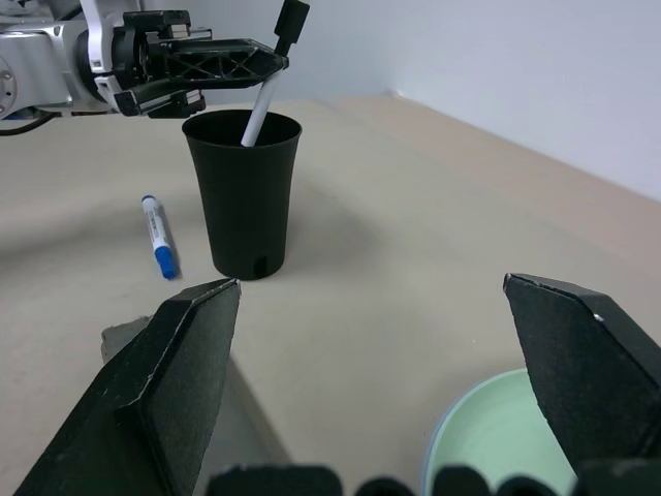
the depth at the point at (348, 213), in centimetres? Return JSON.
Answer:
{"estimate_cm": 41.4}
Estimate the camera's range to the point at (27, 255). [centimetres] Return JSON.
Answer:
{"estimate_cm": 31.4}
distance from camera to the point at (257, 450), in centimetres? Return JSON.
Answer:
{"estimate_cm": 20.0}
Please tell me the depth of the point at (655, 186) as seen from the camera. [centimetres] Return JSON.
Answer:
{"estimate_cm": 52.7}
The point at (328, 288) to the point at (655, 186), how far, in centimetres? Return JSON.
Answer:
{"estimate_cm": 49.2}
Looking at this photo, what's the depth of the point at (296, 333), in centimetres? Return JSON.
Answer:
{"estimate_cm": 27.0}
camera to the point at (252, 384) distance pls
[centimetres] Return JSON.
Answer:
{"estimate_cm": 23.3}
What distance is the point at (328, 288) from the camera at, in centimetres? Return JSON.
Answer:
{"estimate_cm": 31.3}
